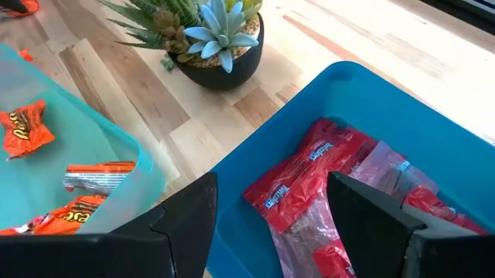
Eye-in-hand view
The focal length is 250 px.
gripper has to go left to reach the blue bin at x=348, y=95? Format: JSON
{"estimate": false}
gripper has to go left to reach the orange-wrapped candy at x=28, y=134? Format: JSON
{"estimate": true}
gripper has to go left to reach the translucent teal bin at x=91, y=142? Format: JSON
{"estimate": true}
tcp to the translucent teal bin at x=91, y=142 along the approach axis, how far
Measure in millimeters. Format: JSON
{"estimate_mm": 165}
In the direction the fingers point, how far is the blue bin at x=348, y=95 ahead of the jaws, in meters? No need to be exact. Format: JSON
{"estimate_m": 0.13}
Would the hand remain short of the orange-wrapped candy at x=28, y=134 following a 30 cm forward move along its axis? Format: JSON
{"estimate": false}
